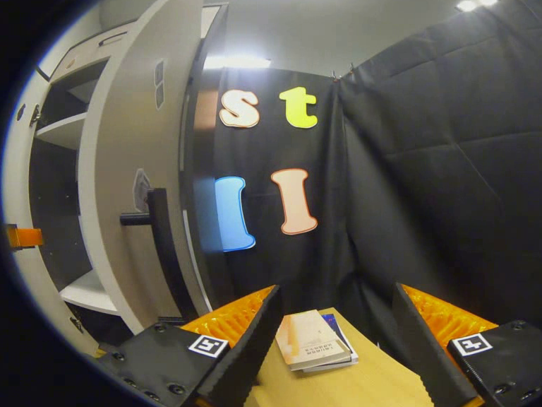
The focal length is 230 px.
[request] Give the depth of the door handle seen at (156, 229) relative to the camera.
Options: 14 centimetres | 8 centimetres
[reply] 14 centimetres
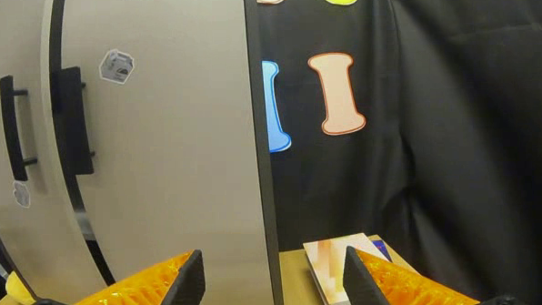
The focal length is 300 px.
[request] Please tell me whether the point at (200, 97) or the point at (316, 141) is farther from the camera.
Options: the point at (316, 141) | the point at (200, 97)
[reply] the point at (316, 141)
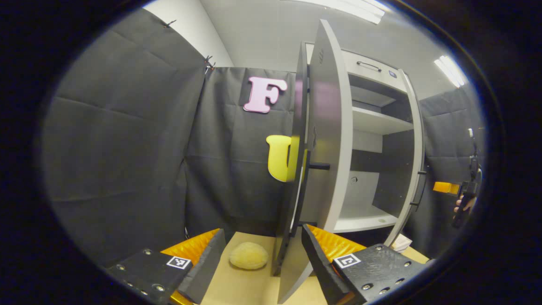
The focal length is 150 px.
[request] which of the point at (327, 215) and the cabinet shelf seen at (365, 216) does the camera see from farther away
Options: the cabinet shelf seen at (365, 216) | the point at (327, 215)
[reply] the cabinet shelf seen at (365, 216)
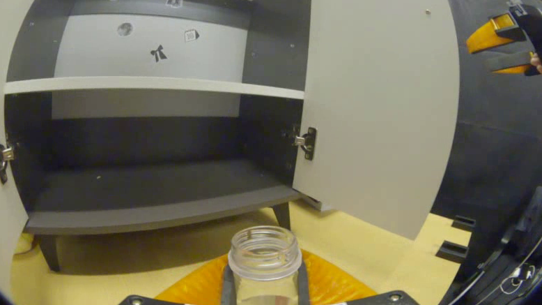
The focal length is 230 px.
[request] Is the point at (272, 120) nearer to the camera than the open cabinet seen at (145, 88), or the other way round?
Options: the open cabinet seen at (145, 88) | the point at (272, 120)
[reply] the open cabinet seen at (145, 88)
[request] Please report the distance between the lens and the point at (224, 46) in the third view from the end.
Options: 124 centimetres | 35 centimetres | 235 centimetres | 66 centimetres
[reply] 35 centimetres
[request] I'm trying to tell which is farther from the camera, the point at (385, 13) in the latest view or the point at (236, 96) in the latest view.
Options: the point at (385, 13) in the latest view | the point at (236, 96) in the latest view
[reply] the point at (236, 96) in the latest view
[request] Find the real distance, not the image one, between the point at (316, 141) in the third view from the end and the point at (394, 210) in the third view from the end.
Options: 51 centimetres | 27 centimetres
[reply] 51 centimetres
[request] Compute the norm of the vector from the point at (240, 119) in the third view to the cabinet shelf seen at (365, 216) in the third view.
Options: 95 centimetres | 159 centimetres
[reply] 95 centimetres
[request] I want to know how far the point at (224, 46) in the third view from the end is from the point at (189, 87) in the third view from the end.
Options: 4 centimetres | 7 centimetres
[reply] 7 centimetres
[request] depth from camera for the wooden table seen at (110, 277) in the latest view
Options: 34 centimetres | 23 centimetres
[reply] 23 centimetres
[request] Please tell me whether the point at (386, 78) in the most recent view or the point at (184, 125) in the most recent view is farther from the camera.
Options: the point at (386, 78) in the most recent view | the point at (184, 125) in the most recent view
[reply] the point at (184, 125) in the most recent view
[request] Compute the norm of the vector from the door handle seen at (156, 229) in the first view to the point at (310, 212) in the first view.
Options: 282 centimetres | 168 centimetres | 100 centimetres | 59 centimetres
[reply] 100 centimetres
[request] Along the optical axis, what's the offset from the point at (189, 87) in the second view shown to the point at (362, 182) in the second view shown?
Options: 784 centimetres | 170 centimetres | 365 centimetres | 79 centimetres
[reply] 79 centimetres
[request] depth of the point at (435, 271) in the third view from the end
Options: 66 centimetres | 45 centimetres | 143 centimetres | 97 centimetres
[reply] 97 centimetres
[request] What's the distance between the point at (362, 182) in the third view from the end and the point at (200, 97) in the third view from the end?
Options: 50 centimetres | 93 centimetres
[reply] 93 centimetres
